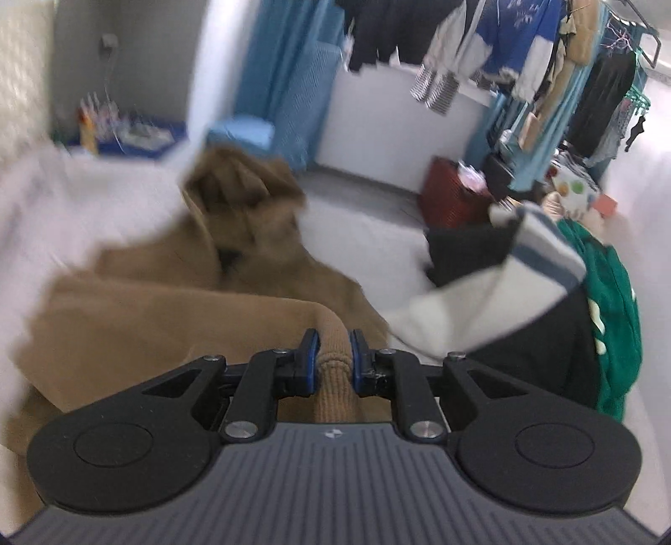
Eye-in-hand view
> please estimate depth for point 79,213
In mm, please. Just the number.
493
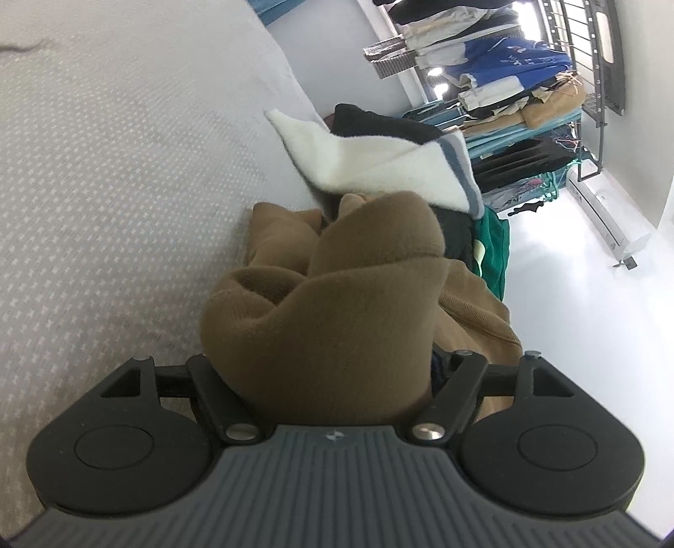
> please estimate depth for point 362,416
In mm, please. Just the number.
69
